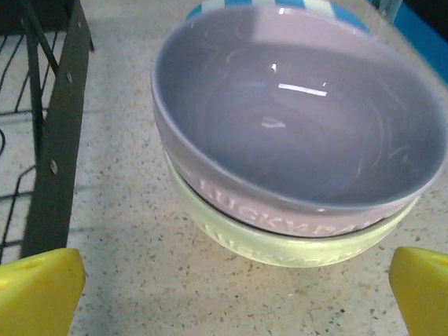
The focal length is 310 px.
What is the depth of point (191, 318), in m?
0.177
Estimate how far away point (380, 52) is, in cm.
19.1
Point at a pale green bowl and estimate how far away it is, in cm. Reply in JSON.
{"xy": [286, 243], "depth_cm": 13.7}
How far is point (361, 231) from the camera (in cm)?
13.8
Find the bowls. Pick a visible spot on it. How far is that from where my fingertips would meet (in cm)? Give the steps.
Where the fingertips would meet: at (236, 264), depth: about 9.3 cm
Bowls: at (293, 108), depth: about 22.0 cm
Forward = object depth - fingertip depth = 22.0 - 9.3 = 12.7 cm
Right of the fingertips: about 4.3 cm
Down from the fingertips: about -6.5 cm
Straight-line distance = sqrt(forward^2 + right^2 + down^2) = sqrt(12.7^2 + 4.3^2 + (-6.5)^2) = 14.9 cm
